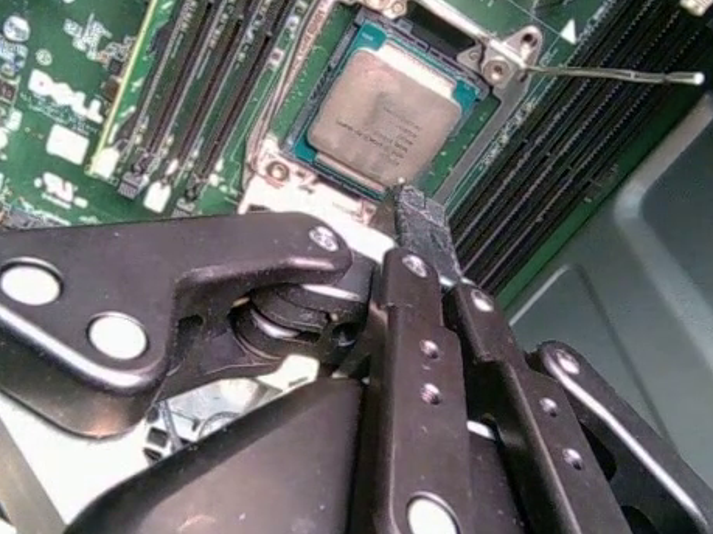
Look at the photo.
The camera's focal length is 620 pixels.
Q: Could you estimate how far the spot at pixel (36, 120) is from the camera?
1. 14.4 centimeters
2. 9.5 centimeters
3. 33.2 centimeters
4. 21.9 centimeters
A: 4. 21.9 centimeters
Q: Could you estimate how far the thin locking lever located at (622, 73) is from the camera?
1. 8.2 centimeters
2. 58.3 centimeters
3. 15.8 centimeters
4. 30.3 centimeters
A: 3. 15.8 centimeters
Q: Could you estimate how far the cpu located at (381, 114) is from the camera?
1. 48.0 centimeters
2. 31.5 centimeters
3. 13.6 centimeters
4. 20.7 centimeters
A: 4. 20.7 centimeters
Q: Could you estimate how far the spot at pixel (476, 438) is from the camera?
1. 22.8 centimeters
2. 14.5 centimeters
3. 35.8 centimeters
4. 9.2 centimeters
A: 4. 9.2 centimeters
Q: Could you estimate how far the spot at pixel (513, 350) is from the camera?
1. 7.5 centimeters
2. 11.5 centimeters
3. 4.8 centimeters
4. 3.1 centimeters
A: 2. 11.5 centimeters
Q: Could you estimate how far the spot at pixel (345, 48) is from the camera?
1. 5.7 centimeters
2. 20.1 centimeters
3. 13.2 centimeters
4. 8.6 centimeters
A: 2. 20.1 centimeters
